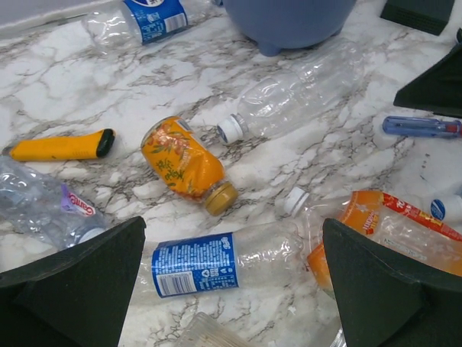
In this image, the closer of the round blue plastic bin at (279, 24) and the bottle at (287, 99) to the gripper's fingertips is the bottle.
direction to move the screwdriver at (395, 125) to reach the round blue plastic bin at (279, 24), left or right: left
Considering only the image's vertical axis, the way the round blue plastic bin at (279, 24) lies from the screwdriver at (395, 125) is up.
